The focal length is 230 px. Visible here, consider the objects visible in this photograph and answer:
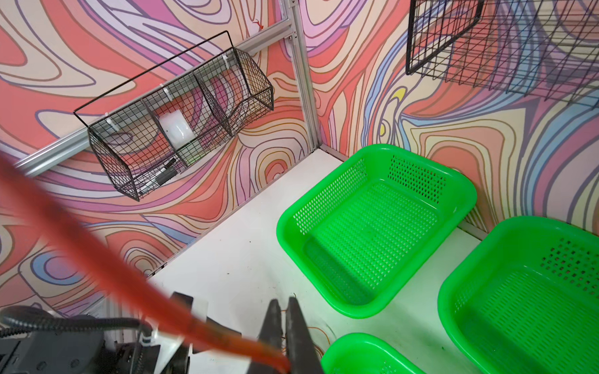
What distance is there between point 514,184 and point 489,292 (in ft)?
0.614

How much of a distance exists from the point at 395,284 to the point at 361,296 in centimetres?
10.9

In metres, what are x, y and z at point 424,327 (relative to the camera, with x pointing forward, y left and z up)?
(0.426, -0.220, -0.233)

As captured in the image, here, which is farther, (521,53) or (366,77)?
(366,77)

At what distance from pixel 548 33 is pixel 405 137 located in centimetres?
26.8

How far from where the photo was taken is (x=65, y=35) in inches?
14.37

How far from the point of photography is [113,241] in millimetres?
579

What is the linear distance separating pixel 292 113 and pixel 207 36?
0.330m

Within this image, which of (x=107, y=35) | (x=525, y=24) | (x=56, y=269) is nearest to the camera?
(x=525, y=24)

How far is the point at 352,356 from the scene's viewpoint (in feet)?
1.177

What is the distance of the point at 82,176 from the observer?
1.554ft

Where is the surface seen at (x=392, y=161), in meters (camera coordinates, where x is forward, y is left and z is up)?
(0.607, -0.239, 0.063)

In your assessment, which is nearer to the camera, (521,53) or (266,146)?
(521,53)

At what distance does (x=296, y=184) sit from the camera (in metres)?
0.732

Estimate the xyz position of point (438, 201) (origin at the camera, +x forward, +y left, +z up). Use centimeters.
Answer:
(55.7, -32.1, -3.1)

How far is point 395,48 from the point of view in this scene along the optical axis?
0.469m

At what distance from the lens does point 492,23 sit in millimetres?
347

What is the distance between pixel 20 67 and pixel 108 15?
171 millimetres

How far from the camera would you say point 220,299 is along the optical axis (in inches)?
21.08

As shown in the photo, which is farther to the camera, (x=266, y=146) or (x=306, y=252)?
(x=266, y=146)

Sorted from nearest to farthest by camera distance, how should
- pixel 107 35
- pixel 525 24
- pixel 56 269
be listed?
pixel 525 24 → pixel 107 35 → pixel 56 269

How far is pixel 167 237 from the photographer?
0.674 meters

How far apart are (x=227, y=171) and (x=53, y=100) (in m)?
0.411
